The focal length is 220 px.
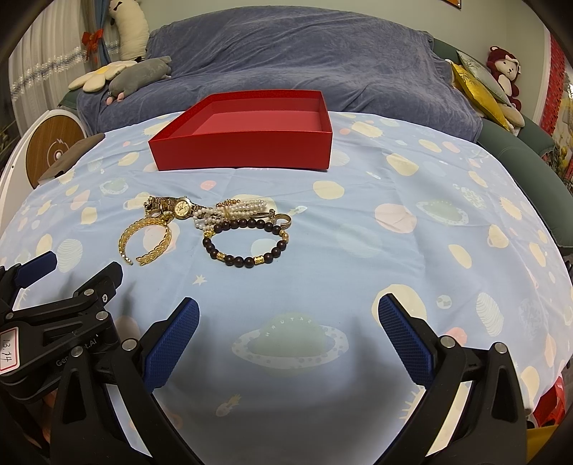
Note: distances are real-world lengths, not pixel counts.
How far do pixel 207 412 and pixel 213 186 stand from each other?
0.721 feet

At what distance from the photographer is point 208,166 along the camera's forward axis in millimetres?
263

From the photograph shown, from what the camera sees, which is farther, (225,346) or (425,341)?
(225,346)

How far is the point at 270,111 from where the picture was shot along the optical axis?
0.410 m

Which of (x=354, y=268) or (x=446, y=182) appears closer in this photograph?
(x=354, y=268)

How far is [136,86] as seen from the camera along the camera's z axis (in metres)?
0.808

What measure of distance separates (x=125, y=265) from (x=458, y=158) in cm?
55.6

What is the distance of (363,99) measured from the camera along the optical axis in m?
0.748

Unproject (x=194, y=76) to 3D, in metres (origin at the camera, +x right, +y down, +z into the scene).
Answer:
(-0.504, -0.853, 0.904)

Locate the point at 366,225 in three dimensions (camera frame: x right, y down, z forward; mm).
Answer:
(77, -7, 202)

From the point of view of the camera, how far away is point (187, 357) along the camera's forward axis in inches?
4.64

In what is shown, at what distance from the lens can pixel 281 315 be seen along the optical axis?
0.471ft

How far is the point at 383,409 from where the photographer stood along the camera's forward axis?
9.5cm

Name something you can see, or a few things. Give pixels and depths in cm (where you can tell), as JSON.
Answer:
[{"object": "dark bead bracelet", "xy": [244, 259]}, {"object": "gold watch", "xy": [183, 206], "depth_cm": 20.7}, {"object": "empty red box", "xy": [244, 147], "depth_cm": 24.2}, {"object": "pearl bracelet", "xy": [233, 209]}, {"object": "gold cuff bangle", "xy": [158, 250]}, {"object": "small ring", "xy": [285, 221]}]

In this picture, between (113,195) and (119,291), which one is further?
(113,195)

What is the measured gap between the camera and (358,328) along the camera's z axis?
0.445 feet

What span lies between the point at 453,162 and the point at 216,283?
0.432 metres

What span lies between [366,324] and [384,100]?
930mm
